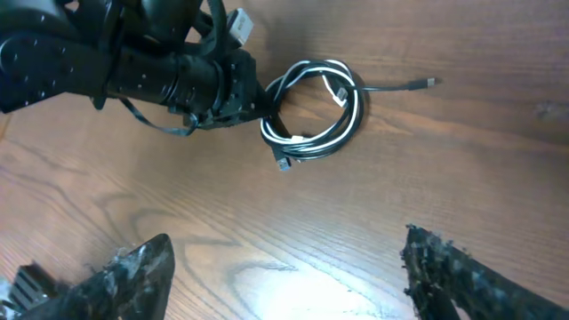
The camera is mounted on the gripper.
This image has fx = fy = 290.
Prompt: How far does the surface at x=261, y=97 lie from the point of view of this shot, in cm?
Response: Relative to the camera, the surface at x=261, y=97 sits at a depth of 35.0 centimetres.

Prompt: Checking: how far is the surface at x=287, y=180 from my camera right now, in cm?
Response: From where the picture was taken, the surface at x=287, y=180 is about 36.1 centimetres away.

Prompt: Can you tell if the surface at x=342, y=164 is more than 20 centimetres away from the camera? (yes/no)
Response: Yes

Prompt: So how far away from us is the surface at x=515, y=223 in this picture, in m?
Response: Seen from the camera, the surface at x=515, y=223 lies at a depth of 0.253 metres.

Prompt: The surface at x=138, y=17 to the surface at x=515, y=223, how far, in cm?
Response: In the real scene, the surface at x=138, y=17 and the surface at x=515, y=223 are separated by 35.4 centimetres, point to point.

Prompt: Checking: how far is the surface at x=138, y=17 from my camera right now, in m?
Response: The estimated depth of the surface at x=138, y=17 from the camera is 0.208 metres.

